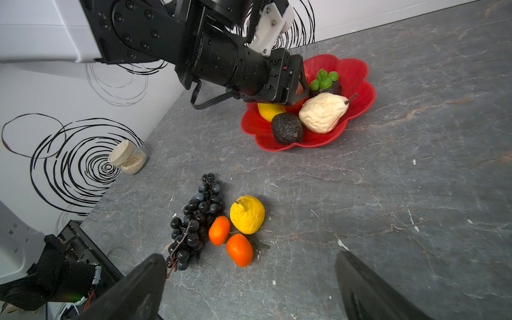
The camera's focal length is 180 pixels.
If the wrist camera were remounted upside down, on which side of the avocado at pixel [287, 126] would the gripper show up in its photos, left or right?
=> right
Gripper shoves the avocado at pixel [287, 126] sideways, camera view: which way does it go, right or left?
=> right
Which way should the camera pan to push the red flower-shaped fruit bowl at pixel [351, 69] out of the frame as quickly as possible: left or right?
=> left
